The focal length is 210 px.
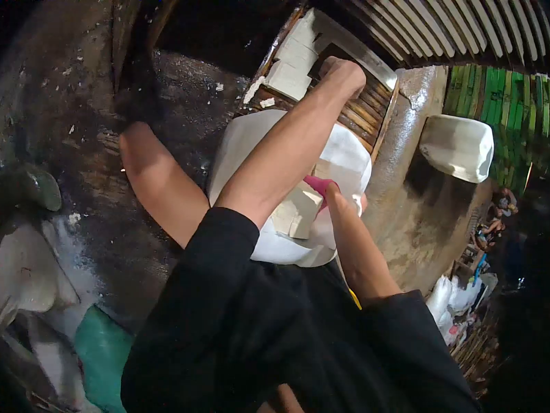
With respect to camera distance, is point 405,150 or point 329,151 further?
point 405,150

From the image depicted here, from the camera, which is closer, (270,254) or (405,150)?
(270,254)

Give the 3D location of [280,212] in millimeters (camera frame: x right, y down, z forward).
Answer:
(13, 16, 550)

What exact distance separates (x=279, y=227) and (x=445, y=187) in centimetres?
153.5

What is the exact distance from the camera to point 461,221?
5.377 feet

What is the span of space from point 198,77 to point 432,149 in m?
1.13

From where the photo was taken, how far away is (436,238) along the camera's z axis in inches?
57.32

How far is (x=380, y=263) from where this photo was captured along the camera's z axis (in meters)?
0.27

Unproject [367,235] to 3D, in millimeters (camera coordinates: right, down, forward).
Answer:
(146, 45, 312)

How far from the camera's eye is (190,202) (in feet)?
1.43

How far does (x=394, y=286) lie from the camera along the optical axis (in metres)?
0.24

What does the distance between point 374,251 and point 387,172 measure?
0.76m

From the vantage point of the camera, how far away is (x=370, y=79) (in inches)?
27.47

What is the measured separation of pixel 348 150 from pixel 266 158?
19.7 centimetres

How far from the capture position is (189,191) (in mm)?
440

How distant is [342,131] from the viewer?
35.3cm

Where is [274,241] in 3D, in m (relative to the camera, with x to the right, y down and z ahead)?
(-0.001, 0.056, 0.336)

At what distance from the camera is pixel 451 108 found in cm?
89.6

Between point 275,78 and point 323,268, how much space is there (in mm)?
547

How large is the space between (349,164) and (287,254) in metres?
0.19
